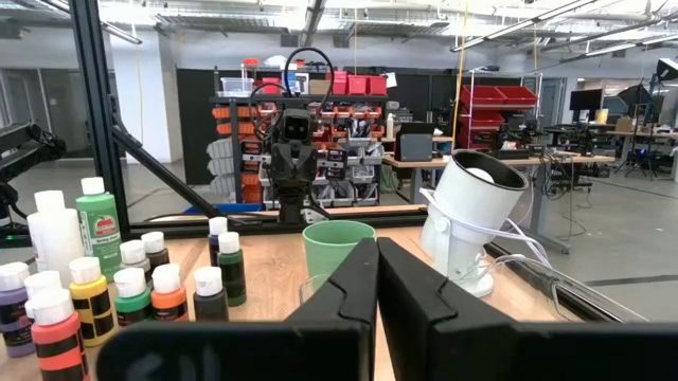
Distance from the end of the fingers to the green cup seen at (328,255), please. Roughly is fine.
About 10 in.
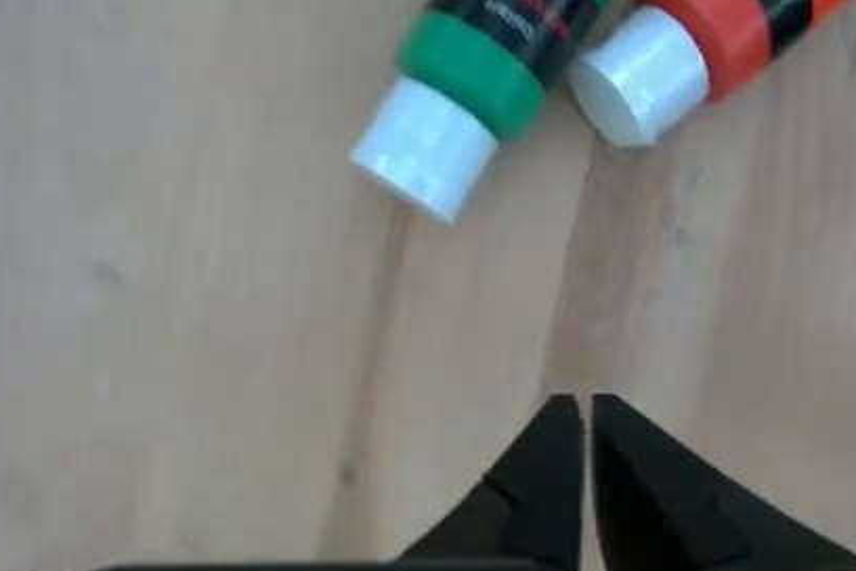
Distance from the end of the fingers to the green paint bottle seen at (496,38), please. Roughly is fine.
About 3 in.
